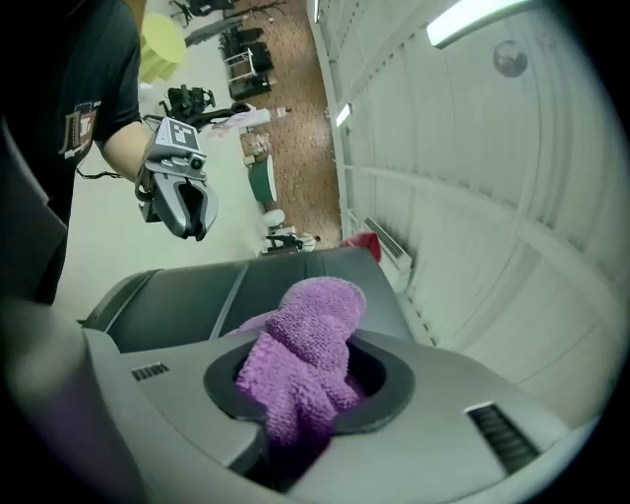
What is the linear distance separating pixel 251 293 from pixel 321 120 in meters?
4.477

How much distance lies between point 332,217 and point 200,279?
4617 mm

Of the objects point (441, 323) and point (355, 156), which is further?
point (355, 156)

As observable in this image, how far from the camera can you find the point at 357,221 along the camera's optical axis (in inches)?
136.30

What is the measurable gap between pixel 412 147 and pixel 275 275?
2.106 meters

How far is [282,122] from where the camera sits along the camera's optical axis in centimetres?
304.0

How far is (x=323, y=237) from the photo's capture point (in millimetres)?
5041

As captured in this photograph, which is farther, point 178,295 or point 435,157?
point 435,157

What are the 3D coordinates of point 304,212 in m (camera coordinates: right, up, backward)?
(-0.271, 1.194, -4.508)

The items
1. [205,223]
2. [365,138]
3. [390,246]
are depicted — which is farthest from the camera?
[365,138]

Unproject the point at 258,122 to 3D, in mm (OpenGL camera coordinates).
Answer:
(-1299, 3031, -2748)

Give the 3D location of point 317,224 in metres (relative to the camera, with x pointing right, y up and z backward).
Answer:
(0.132, 0.835, -4.767)

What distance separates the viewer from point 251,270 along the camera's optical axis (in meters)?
0.247

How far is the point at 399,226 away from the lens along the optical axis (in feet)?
6.980

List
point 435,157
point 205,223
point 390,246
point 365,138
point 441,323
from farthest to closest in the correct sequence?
point 365,138
point 390,246
point 441,323
point 435,157
point 205,223

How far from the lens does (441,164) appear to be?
104.8 centimetres

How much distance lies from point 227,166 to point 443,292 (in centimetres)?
396.3

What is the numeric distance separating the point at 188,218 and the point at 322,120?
4452 millimetres

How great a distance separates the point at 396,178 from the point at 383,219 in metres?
0.968

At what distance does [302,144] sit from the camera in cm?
340.5

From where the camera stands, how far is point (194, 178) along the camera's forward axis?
0.175 m

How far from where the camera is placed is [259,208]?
3.934 metres

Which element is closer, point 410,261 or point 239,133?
point 410,261
